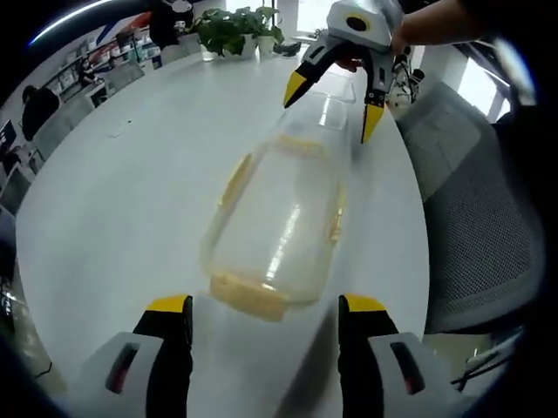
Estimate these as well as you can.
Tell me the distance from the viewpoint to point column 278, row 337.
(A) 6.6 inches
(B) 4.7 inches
B
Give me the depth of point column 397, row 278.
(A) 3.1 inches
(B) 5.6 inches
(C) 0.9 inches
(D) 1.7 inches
B
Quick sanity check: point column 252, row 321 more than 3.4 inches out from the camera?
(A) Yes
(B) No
A
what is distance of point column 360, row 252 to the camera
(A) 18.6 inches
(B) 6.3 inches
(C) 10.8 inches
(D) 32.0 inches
B
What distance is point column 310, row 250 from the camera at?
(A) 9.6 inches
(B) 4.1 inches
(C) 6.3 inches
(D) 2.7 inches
C
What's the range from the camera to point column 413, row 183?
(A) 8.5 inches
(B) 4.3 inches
A
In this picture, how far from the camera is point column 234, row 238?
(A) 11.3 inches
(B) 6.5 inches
B
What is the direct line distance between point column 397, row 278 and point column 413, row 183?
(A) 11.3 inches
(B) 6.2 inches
B
